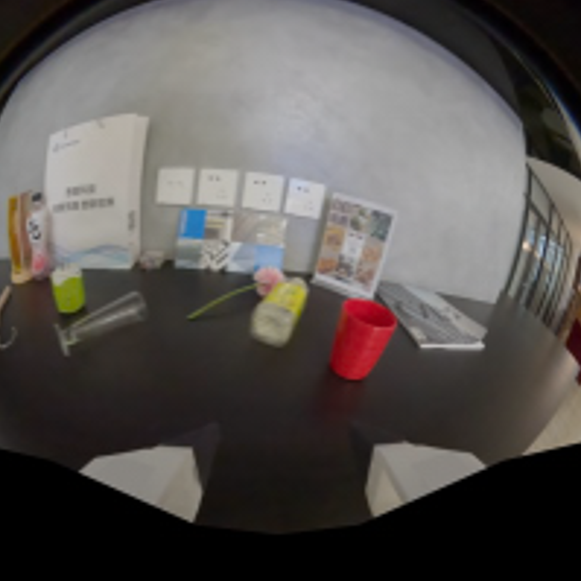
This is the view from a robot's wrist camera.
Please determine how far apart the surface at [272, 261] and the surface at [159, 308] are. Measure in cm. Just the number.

28

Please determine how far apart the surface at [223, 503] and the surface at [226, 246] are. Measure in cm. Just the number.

50

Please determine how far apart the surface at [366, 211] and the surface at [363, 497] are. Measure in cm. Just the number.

51

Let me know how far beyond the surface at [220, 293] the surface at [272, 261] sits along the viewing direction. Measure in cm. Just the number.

11

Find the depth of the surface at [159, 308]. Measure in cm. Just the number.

38

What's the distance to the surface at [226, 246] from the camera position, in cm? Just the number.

56

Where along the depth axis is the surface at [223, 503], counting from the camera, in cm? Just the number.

14

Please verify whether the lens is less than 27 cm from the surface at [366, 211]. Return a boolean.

False

